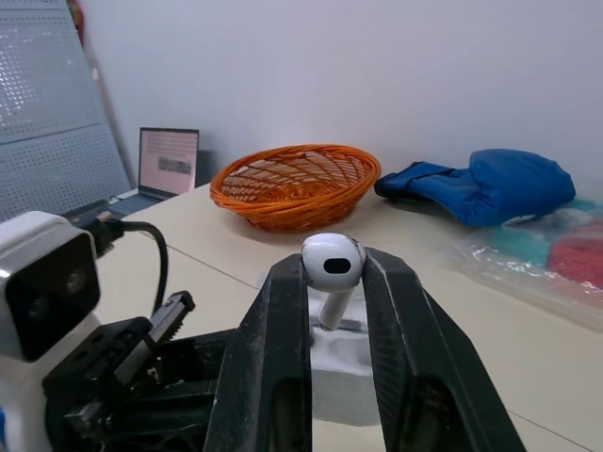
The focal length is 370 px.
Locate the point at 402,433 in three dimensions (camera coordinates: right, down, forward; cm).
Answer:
(1.8, 3.7, 6.5)

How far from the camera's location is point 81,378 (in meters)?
0.128

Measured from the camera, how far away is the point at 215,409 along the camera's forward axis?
58 mm

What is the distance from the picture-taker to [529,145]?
0.529m

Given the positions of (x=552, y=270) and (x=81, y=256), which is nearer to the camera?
(x=81, y=256)

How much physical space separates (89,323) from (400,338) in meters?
0.138

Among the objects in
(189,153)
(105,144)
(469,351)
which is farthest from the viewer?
(105,144)

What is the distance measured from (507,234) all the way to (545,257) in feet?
0.190

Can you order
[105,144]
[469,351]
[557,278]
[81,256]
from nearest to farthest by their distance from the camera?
[469,351] → [81,256] → [557,278] → [105,144]

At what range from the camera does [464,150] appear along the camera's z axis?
1.934ft

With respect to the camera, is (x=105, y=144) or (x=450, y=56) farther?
(x=105, y=144)

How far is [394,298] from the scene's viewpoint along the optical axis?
7.1cm

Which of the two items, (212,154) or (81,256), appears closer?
(81,256)

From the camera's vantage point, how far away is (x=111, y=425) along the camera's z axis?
0.127 metres

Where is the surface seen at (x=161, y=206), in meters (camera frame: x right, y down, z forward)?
(-0.279, -0.040, 0.726)

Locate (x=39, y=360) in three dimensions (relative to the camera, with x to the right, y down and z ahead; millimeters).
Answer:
(-94, 48, 130)

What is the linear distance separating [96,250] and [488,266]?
40.8cm

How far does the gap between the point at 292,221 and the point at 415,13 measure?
0.377 meters

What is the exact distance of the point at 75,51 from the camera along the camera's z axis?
4.055 ft

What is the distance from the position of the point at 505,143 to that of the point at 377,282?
1.856ft

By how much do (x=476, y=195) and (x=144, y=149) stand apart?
97.2 cm

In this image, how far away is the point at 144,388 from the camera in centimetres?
14.4

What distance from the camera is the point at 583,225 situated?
0.440m
